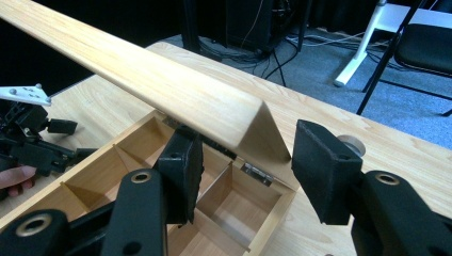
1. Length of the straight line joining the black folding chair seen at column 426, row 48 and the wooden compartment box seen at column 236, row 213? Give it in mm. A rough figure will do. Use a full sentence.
The distance from the black folding chair seen at column 426, row 48 to the wooden compartment box seen at column 236, row 213 is 1100 mm.
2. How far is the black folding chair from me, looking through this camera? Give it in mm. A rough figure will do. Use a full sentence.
The depth of the black folding chair is 927 mm.
